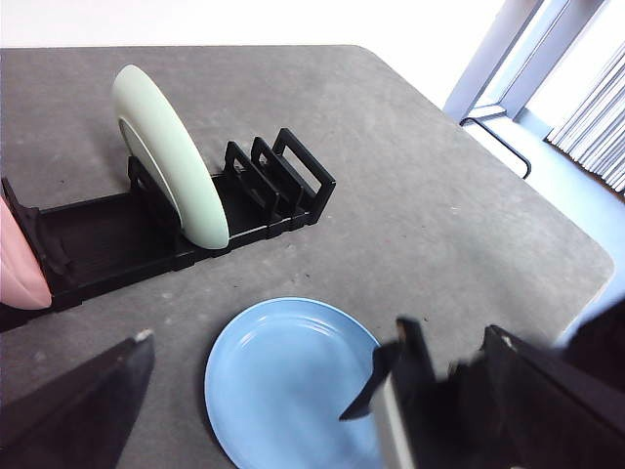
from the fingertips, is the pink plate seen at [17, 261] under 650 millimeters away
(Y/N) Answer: Y
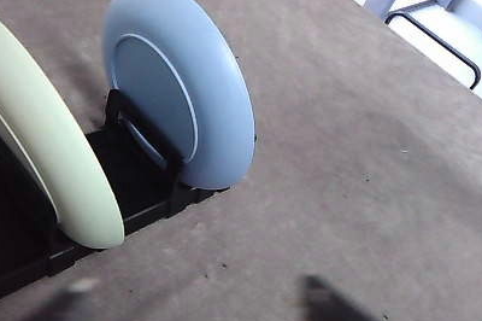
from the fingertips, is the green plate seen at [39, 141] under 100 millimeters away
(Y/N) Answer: N
